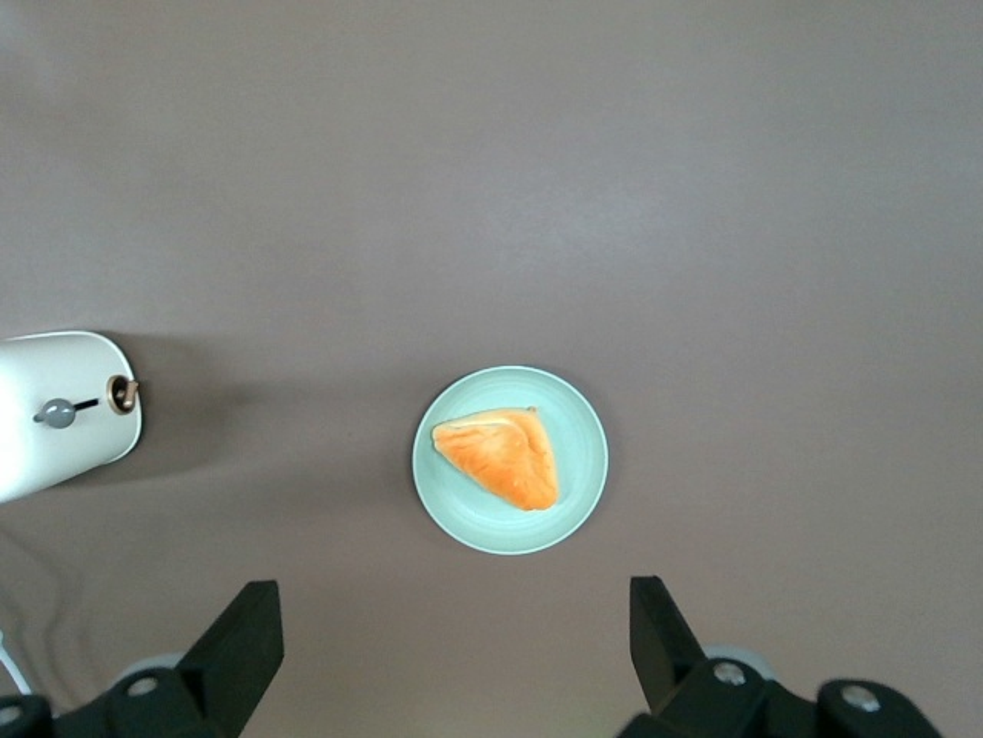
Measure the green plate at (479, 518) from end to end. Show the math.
True span: about 20.0 cm
Edges: (413, 460), (607, 460)
Span in pixels = 607 - 413 = 194 px
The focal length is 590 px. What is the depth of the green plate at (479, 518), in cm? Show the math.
Distance = focal length * true span / span in pixels = 590 * 20.0 / 194 = 60.8 cm
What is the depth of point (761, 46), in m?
0.579
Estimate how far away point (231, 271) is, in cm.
59.6
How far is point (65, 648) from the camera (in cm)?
64.8
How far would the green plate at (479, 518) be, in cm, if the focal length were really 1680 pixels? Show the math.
Distance = focal length * true span / span in pixels = 1680 * 20.0 / 194 = 173.2 cm
